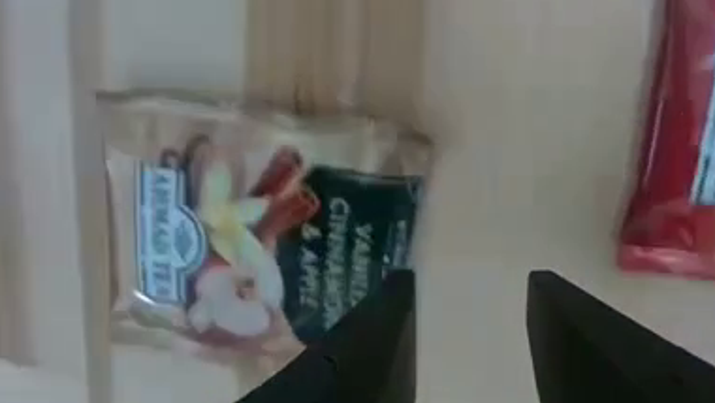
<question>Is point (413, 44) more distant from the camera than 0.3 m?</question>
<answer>no</answer>
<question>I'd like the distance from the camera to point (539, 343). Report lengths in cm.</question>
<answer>Roughly 9.6 cm from the viewpoint.</answer>
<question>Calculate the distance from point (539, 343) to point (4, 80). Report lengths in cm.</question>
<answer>I'd say 13.7 cm.</answer>
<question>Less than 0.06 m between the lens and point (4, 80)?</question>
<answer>no</answer>
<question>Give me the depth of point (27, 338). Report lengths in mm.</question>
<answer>It's 174 mm away.</answer>
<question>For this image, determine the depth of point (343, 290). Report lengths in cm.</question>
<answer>It's about 13.7 cm away.</answer>
